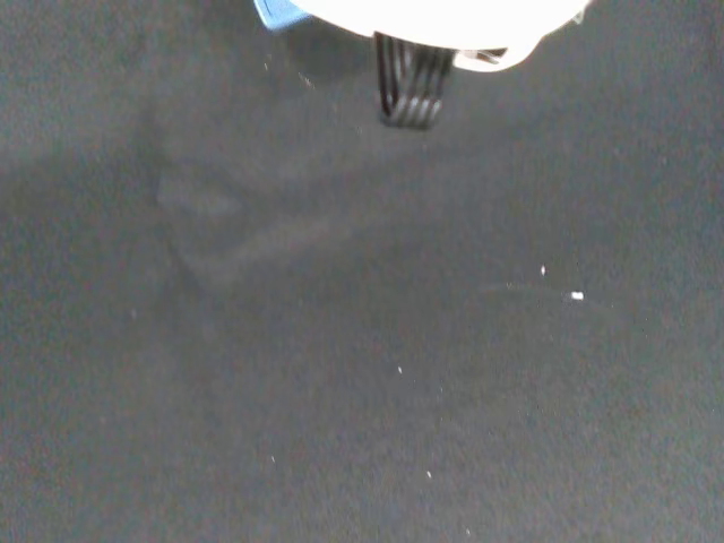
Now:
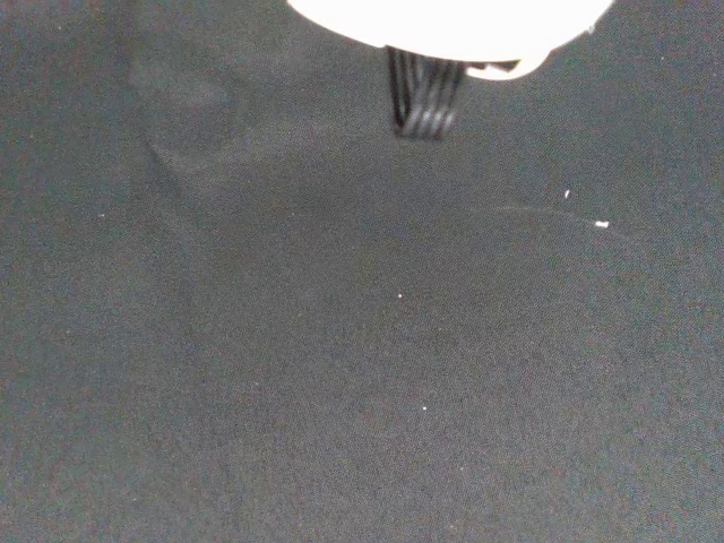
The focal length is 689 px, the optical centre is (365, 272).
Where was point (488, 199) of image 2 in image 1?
[472, 279]
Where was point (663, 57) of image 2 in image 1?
[614, 148]
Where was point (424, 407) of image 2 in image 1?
[429, 474]
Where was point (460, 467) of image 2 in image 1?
[467, 531]
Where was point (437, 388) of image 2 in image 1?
[440, 456]
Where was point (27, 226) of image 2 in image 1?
[69, 328]
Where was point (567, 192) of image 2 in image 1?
[543, 268]
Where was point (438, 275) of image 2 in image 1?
[433, 350]
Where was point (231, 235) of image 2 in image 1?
[246, 325]
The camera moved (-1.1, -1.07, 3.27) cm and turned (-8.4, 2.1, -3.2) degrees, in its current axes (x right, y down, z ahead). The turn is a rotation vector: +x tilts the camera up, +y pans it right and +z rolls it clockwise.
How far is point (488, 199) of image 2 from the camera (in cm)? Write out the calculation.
Match in image 1: (472, 279)
Lens distortion: small
Without the rotation = (472, 279) rotated by (8.4, -2.1, 3.2) degrees = (449, 183)
Shift in x = 449 - 488 = -39 px
Pixels from centre = 449 - 365 = 84 px
Depth = (focal length × move right - pixels from centre × move ahead) / shift = (689 × (-1.1) - 84 × 3.27) / (-39) = (-757.9 - 274.68) / (-39) = -1032.58 / (-39) = 26.5 cm
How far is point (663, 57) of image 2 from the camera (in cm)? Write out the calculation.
Match in image 1: (614, 148)
Lens distortion: small
Without the rotation = (614, 148) rotated by (8.4, -2.1, 3.2) degrees = (604, 57)
Shift in x = 604 - 663 = -59 px
Pixels from centre = 604 - 365 = 239 px
Depth = (focal length × move right - pixels from centre × move ahead) / shift = (689 × (-1.1) - 239 × 3.27) / (-59) = (-757.9 - 781.53) / (-59) = -1539.43 / (-59) = 26.1 cm
